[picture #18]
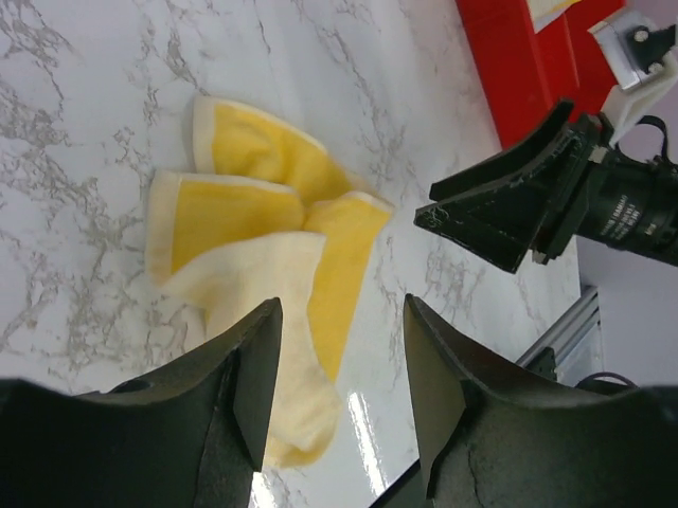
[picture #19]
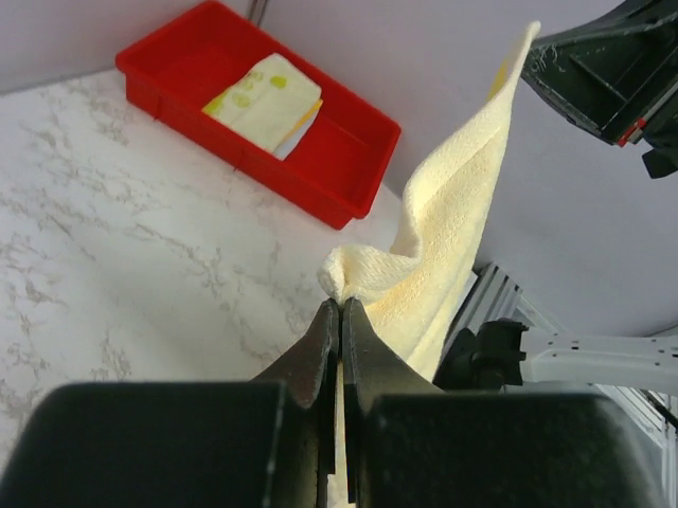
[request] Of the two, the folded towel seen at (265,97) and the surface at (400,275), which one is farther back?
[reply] folded towel seen at (265,97)
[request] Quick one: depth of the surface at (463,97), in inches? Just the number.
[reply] 29.6
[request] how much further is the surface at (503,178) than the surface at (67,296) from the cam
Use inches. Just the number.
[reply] 12.3
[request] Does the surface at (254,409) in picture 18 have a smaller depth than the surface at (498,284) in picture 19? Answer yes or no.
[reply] yes
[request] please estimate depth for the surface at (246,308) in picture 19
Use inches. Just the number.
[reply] 22.6
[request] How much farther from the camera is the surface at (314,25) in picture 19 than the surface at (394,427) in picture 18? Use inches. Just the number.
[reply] 15.2
